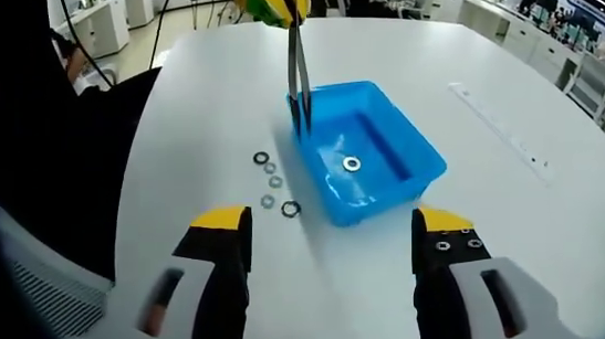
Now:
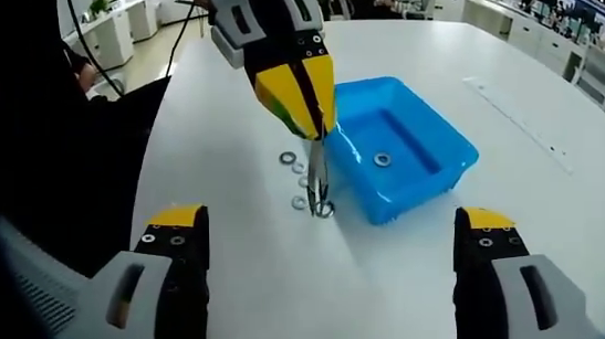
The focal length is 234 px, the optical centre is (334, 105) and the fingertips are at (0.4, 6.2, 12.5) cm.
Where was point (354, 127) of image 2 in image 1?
[326, 130]
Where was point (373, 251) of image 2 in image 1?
[334, 252]
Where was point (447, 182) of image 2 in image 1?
[415, 190]
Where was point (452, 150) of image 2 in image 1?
[422, 159]
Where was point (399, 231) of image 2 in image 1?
[364, 235]
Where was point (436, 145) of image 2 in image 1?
[407, 152]
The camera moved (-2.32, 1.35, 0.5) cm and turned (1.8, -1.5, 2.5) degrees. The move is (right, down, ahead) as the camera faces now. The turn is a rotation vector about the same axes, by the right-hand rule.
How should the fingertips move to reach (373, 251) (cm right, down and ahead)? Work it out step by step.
In image 1: (334, 252)
Lens distortion: too large to triangulate
Depth ≈ 17.0 cm
Right of the camera ≈ 3.4 cm
Down from the camera ≈ 12.5 cm
Offset = (right, down, depth) − fingertips = (3.4, 12.5, 17.0) − (0.4, 6.2, 12.5) = (3.0, 6.3, 4.5) cm
Between the fingers? no
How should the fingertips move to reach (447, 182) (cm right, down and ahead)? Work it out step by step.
In image 1: (415, 190)
Lens distortion: too large to triangulate
Depth ≈ 18.7 cm
Right of the camera ≈ 10.3 cm
Down from the camera ≈ 7.1 cm
Offset = (right, down, depth) − fingertips = (10.3, 7.1, 18.7) − (0.4, 6.2, 12.5) = (9.9, 0.9, 6.2) cm
Between the fingers? no
